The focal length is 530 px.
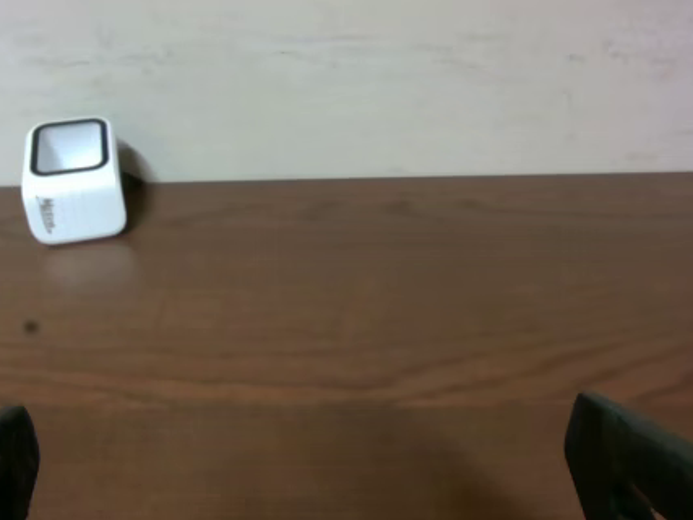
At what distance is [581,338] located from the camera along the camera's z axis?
38.4 cm

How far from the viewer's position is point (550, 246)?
1.617ft

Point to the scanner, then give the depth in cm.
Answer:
(73, 179), 45.5 cm

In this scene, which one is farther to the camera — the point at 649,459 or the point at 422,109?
the point at 422,109

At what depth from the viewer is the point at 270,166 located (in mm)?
607

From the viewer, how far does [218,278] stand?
0.436 metres

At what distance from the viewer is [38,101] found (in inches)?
21.54

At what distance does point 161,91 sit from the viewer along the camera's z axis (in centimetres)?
55.3

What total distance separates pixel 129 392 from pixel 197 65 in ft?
1.197

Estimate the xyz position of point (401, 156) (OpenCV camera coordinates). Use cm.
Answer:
(6.2, -11.8, 61.2)

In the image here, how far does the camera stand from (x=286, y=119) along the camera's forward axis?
580mm

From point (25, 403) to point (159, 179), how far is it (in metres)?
0.349

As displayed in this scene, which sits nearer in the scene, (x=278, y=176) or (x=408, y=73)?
(x=408, y=73)

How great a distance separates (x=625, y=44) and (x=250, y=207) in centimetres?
42.3

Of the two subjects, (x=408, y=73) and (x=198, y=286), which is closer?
(x=198, y=286)

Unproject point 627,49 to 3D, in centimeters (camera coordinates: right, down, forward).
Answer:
(28.9, -21.8, 57.2)

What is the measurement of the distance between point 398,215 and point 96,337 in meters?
0.306

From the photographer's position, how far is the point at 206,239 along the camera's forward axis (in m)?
0.490
